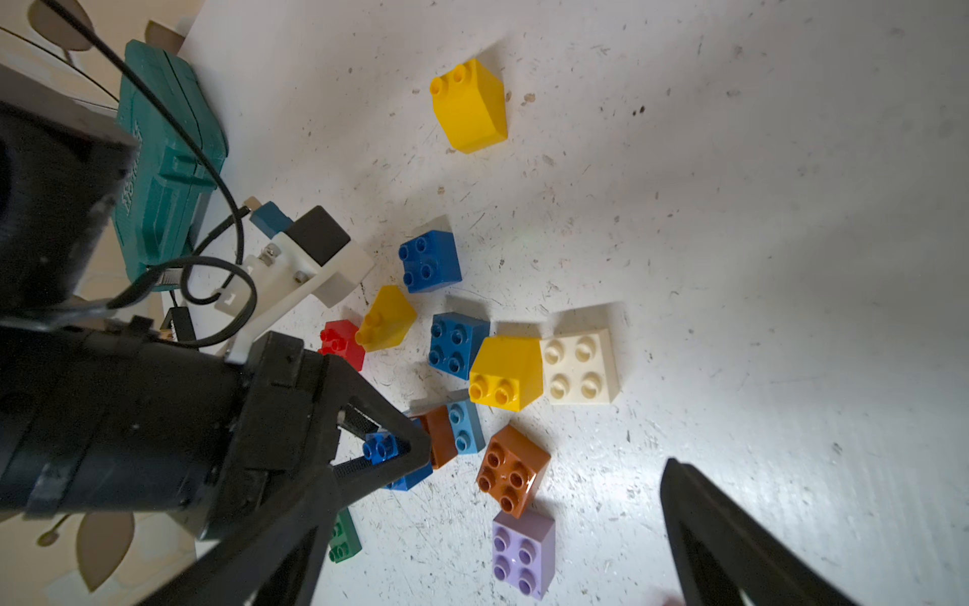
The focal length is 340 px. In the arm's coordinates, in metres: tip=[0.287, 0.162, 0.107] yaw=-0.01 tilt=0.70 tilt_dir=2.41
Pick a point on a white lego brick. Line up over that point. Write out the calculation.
White lego brick: at (577, 356)
Where the gripper would land: (585, 404)
Gap right in the picture ≈ -0.003 m
Gap up in the picture ≈ 0.022 m
Picture right, in the arm's axes = (cos(yaw), sin(yaw)) = (cos(-0.01), sin(-0.01)) = (1.000, -0.010)
Picture up, in the arm's axes = (-sin(yaw), cos(yaw)) = (0.010, 1.000)
Move = gap right × picture right + gap up × picture up = -0.003 × (1.000, -0.010) + 0.022 × (0.010, 1.000) = (-0.003, 0.022) m
Target = tip + move = (0.287, 0.162) + (-0.003, 0.022) = (0.284, 0.184) m
Length of the move = √((-0.003)² + 0.022²) = 0.022 m
Lined up before the move (within 0.02 m)? 0.022 ≥ 0.02, so no
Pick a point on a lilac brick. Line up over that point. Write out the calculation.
Lilac brick: at (523, 546)
Where the gripper would land: (585, 404)
Gap right in the picture ≈ -0.033 m
Gap up in the picture ≈ -0.078 m
Picture right, in the arm's axes = (cos(yaw), sin(yaw)) = (cos(-0.01), sin(-0.01)) = (1.000, -0.010)
Picture up, in the arm's axes = (-sin(yaw), cos(yaw)) = (0.010, 1.000)
Move = gap right × picture right + gap up × picture up = -0.033 × (1.000, -0.010) + (-0.078) × (0.010, 1.000) = (-0.034, -0.078) m
Target = tip + move = (0.287, 0.162) + (-0.034, -0.078) = (0.253, 0.084) m
Length of the move = √((-0.034)² + (-0.078)²) = 0.085 m
Lined up before the move (within 0.02 m)? 0.085 ≥ 0.02, so no
